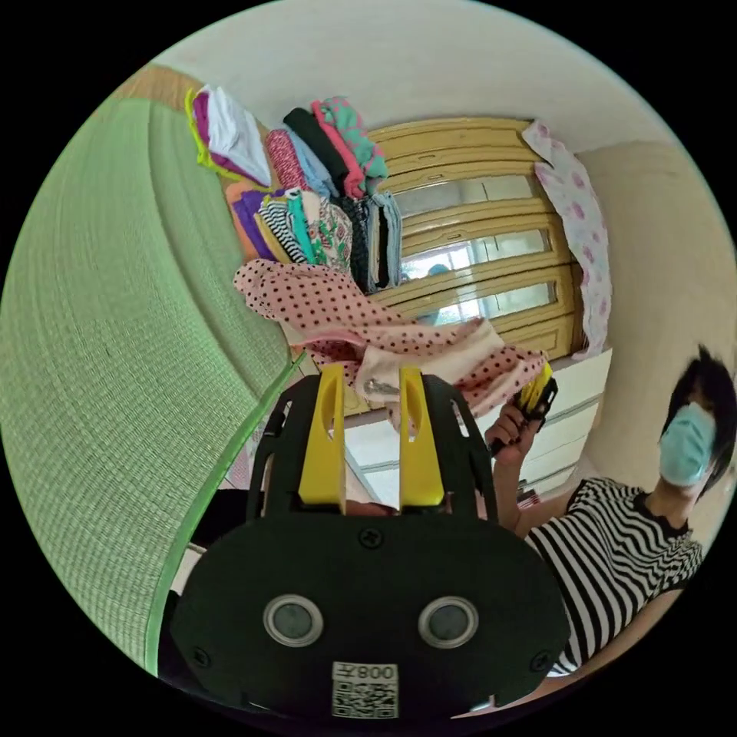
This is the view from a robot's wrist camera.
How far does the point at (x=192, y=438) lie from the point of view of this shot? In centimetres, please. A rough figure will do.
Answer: 22
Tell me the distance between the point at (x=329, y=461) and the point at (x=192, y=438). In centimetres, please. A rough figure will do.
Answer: 26
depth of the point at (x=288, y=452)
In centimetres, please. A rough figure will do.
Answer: 7
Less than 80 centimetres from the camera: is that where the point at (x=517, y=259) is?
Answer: Nope.
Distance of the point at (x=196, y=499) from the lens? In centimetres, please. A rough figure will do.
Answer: 19
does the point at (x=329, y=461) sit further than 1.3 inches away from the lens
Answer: Yep.
